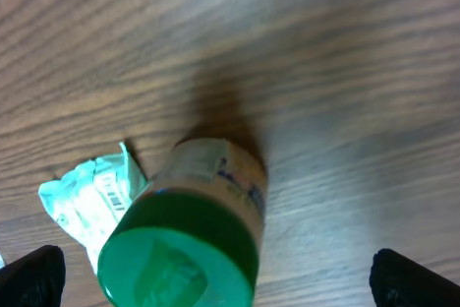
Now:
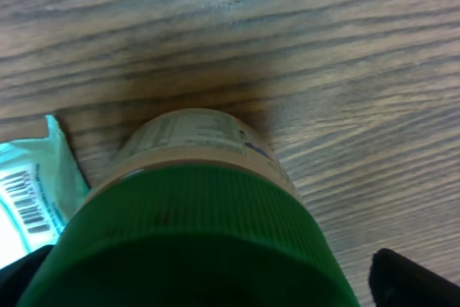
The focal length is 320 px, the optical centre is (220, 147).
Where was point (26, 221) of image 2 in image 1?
[114, 204]
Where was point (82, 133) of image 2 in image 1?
[141, 150]
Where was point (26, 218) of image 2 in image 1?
[113, 203]
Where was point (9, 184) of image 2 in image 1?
[103, 183]
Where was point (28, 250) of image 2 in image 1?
[116, 220]
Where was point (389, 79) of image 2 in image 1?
[348, 111]
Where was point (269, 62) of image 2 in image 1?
[254, 104]
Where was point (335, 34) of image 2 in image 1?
[300, 82]
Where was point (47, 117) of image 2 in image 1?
[120, 144]
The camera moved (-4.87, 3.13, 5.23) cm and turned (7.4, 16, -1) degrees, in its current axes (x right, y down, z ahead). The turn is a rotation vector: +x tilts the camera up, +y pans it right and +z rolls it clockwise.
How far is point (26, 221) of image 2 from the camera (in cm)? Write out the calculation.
Match in image 1: (114, 204)
Lens distortion: small
Without the rotation = (114, 204) rotated by (-7.4, -16, 1) degrees = (-7, 257)
Disparity in y = 257 - 221 = 36 px
Pixels from centre = 257 - 147 = 110 px
Depth = (focal length * move down - pixels from centre * move ahead) / disparity = (320 * 3.13 - 110 * 5.23) / 36 = (1001.6 - 575.3) / 36 = 426.3 / 36 = 11.8 cm
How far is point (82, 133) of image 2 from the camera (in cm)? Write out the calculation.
Match in image 1: (141, 150)
Lens distortion: small
Without the rotation = (141, 150) rotated by (-7.4, -16, 1) degrees = (34, 192)
Disparity in y = 192 - 133 = 59 px
Pixels from centre = 192 - 147 = 45 px
Depth = (focal length * move down - pixels from centre * move ahead) / disparity = (320 * 3.13 - 45 * 5.23) / 59 = (1001.6 - 235.35) / 59 = 766.25 / 59 = 13.0 cm
